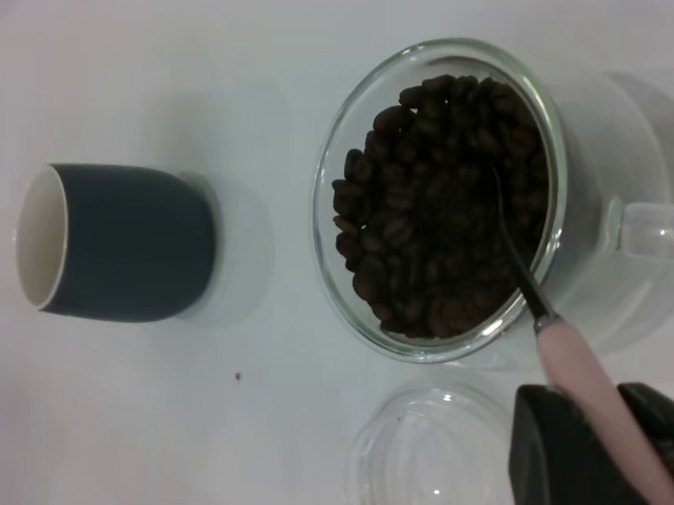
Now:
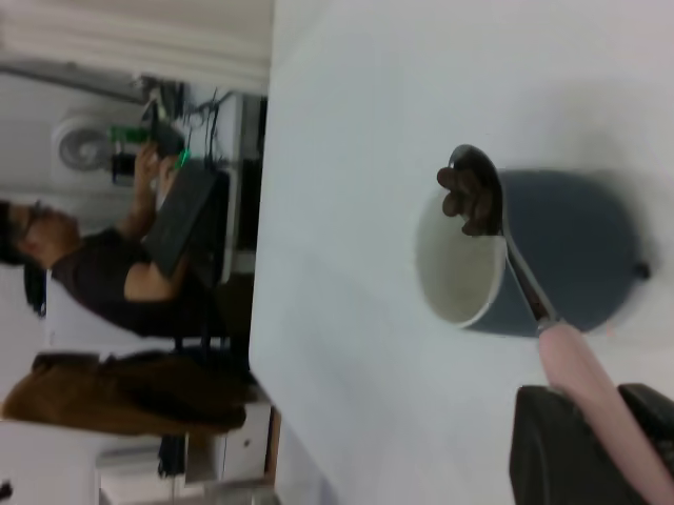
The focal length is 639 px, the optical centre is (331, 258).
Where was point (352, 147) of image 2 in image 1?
[24, 153]
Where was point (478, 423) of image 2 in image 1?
[113, 409]
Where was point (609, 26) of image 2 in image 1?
[199, 50]
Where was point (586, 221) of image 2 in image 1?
[160, 207]
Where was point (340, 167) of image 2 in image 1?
[14, 173]
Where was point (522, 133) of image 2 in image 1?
[147, 138]
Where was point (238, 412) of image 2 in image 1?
out of view
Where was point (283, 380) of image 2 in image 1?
out of view
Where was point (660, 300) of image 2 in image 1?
[227, 276]
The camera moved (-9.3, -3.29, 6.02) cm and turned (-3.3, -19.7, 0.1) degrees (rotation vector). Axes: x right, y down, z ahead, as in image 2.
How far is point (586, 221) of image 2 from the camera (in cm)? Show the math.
In image 1: (160, 207)
Lens distortion: small
Corrected for the turn = (160, 207) rotated by (3.3, 19.7, -0.1) degrees = (383, 172)
Shift in x = 383 − 586 = -203 px
Pixels from centre = 383 − 331 = 52 px
Depth = (focal length × move right − pixels from centre × move ahead) ÷ shift = (639 × (-9.3) − 52 × 6.02) ÷ (-203) = (-5942.7 − 313.04) ÷ (-203) = -6255.74 ÷ (-203) = 30.8 cm
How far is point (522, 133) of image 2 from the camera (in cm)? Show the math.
In image 1: (147, 138)
Lens distortion: small
Corrected for the turn = (147, 138) rotated by (3.3, 19.7, -0.1) degrees = (371, 104)
Shift in x = 371 − 522 = -151 px
Pixels from centre = 371 − 331 = 40 px
Depth = (focal length × move right − pixels from centre × move ahead) ÷ shift = (639 × (-9.3) − 40 × 6.02) ÷ (-151) = (-5942.7 − 240.8) ÷ (-151) = -6183.5 ÷ (-151) = 41.0 cm
